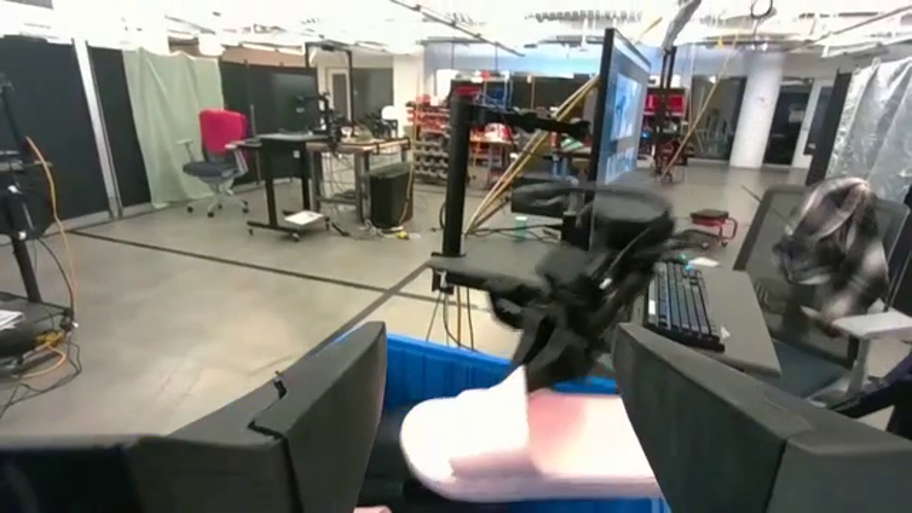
TCP to the pink slide located at [502, 446] along tool axis: 175 mm.
the pink slide located at [502, 446] above/below tool axis (wrist cam): 188 mm down.
